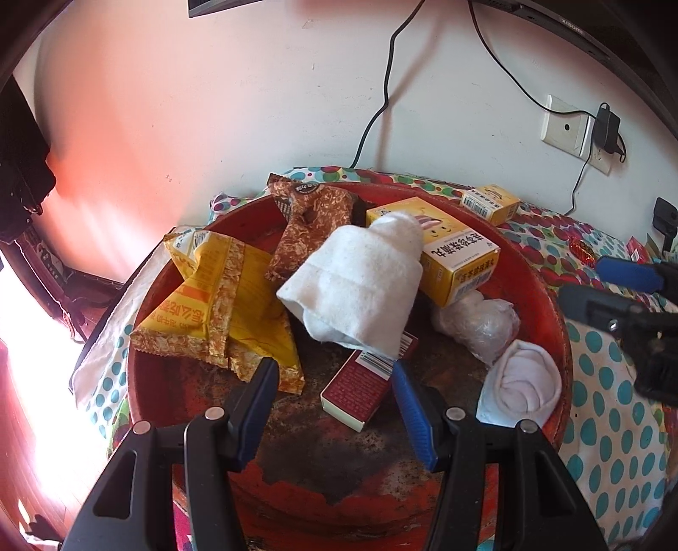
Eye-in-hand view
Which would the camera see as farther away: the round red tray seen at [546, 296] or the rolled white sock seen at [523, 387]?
the round red tray
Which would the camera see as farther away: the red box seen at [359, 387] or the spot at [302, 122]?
the spot at [302, 122]
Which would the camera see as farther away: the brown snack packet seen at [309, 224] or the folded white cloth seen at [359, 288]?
the brown snack packet
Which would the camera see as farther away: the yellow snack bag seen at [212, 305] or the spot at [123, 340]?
the spot at [123, 340]
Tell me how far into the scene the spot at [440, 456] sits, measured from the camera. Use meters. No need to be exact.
0.06 meters
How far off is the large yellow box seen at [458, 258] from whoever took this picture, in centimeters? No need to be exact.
14 centimeters
